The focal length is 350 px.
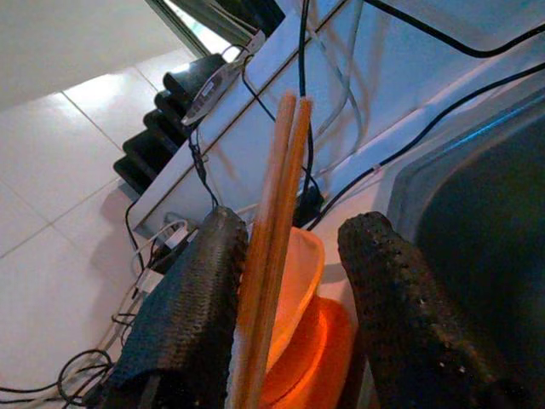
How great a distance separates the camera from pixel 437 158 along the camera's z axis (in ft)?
1.260

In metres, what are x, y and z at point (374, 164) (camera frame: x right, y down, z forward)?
(0.147, -0.052, 0.495)

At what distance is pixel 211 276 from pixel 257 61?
0.459 m

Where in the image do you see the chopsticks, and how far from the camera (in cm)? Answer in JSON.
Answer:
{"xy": [272, 213], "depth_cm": 10.5}

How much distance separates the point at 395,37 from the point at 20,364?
0.822 meters

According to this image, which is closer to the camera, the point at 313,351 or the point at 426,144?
the point at 313,351

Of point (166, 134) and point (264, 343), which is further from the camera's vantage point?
point (166, 134)

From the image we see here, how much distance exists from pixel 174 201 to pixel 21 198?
34.5 cm

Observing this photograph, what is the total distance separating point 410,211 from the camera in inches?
13.89

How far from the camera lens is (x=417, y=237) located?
32.1cm

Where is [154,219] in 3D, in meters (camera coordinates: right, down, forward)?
(-0.296, 0.047, 0.851)

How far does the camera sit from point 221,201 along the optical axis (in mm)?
699

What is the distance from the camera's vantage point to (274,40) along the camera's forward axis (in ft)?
1.473

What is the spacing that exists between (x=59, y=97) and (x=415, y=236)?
988 millimetres

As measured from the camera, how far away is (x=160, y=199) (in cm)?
77.8

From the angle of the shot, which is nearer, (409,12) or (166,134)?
(409,12)

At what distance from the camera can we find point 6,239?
2.334ft

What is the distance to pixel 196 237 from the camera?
91mm
